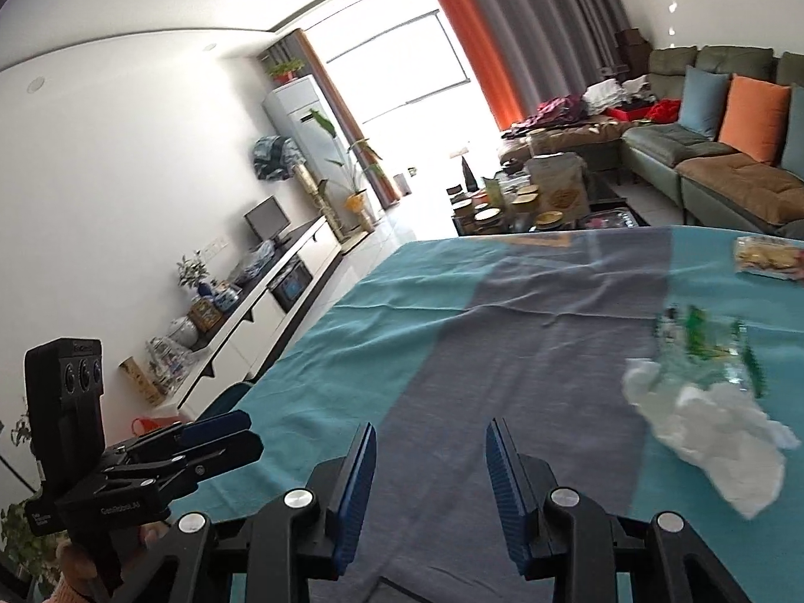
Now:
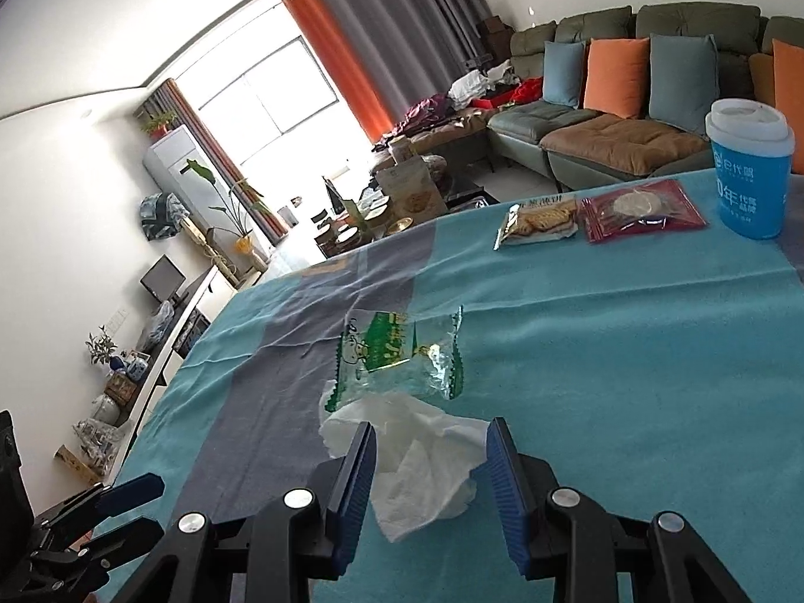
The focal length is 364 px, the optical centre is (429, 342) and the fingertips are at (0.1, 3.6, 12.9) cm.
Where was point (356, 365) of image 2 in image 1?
[683, 350]
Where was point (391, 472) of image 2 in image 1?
[730, 458]
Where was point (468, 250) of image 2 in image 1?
[710, 266]
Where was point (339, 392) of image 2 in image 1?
[666, 373]
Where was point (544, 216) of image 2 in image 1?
[777, 255]
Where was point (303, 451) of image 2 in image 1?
[577, 428]
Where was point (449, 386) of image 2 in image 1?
[749, 389]
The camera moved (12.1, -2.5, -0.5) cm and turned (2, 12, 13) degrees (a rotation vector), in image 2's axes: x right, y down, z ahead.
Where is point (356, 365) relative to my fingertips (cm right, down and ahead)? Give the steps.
Same point in image 1: (683, 350)
Lens distortion: too large to triangulate
Estimated depth ≈ 16.7 cm
Right of the camera = (x - centre x) × depth / focal length = (356 - 429) × 16.7 / 364 = -3.3 cm
Down from the camera = (y - centre y) × depth / focal length = (365 - 342) × 16.7 / 364 = 1.1 cm
Offset = (right, down, depth) - fingertips = (-3.3, 1.1, 16.7) - (0.1, 3.6, 12.9) = (-3.4, -2.5, 3.8) cm
Would the fingertips close on that exact spot? no
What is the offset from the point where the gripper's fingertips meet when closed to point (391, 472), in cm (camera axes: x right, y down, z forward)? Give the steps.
Same point in image 1: (730, 458)
Lens distortion: too large to triangulate
Estimated depth ≈ 13.3 cm
Right of the camera ≈ -1.5 cm
Down from the camera ≈ 5.0 cm
Offset = (right, down, depth) - fingertips = (-1.5, 5.0, 13.3) - (0.1, 3.6, 12.9) = (-1.6, 1.4, 0.4) cm
Would the fingertips close on that exact spot? maybe
